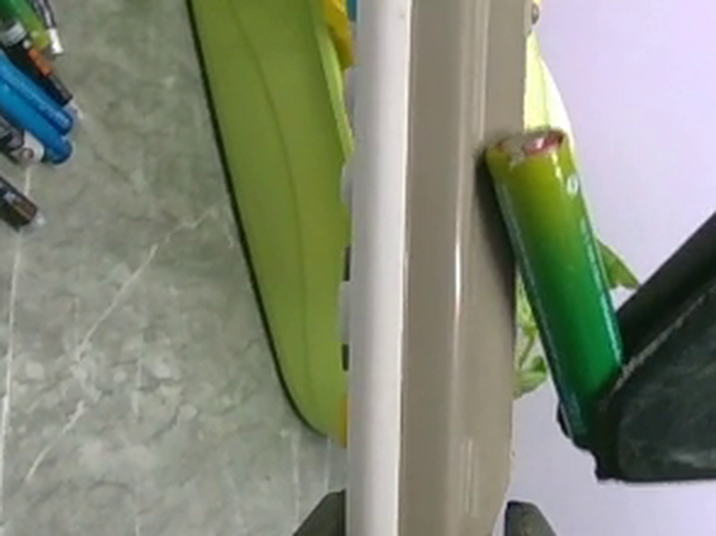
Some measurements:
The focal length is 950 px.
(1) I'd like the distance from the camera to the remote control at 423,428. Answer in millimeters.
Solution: 111 mm
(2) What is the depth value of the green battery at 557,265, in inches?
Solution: 4.6 in
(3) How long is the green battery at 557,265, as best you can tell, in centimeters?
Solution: 3.6 cm
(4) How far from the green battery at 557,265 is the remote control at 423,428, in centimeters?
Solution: 2.6 cm
